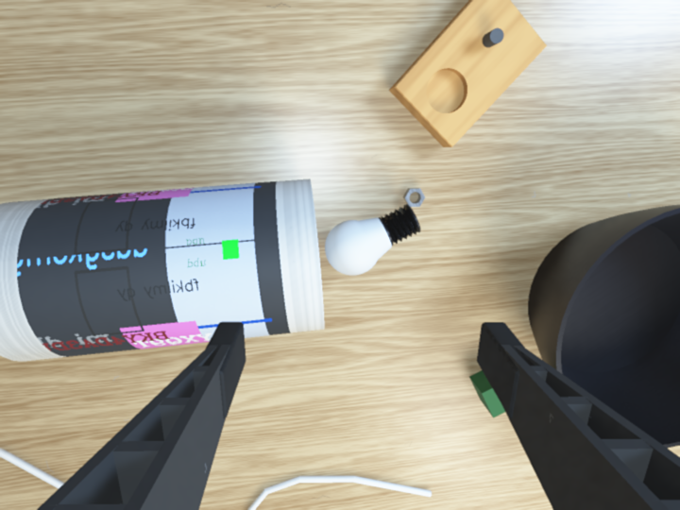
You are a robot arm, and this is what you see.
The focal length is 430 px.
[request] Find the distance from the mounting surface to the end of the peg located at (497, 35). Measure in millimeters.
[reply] 9 mm
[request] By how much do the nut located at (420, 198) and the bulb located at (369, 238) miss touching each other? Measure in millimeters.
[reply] 3 mm
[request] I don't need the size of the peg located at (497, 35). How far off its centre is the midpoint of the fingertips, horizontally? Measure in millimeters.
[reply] 131 mm
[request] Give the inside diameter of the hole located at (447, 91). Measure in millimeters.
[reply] 21 mm
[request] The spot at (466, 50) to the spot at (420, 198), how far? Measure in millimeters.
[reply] 74 mm
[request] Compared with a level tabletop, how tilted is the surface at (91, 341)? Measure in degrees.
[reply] 35 deg
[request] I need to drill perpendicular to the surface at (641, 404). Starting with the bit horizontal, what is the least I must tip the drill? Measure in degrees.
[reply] 17 deg
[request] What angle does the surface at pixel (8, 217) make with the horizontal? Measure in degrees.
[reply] 61 deg
